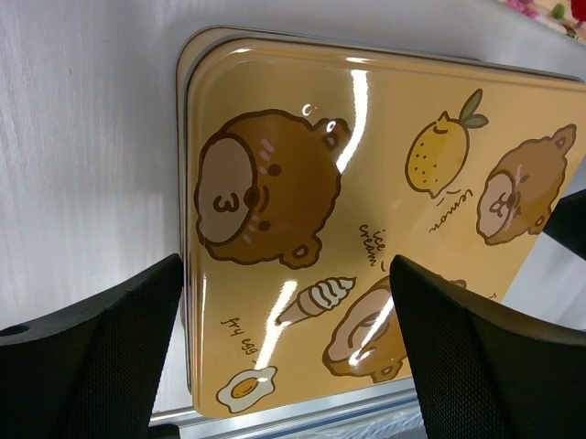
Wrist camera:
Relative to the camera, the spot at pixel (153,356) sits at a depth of 0.114 metres.
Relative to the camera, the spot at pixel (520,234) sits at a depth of 0.181 metres.
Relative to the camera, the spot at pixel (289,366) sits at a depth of 0.172 metres.
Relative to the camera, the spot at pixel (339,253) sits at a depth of 0.146 metres.
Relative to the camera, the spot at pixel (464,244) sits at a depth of 0.170 metres.
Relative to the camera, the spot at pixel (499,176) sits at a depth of 0.155 metres.
